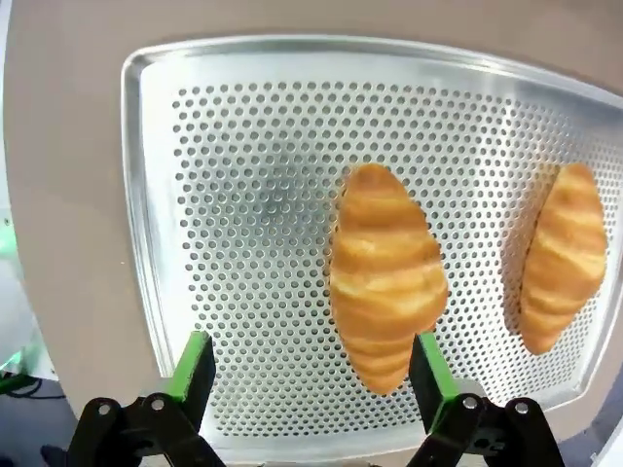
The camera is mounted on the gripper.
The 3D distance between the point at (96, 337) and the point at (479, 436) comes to 248 mm.
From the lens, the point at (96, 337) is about 219 mm away.
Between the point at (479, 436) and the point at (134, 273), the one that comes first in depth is the point at (479, 436).
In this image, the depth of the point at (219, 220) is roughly 201 mm.
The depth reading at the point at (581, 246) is 182 mm.
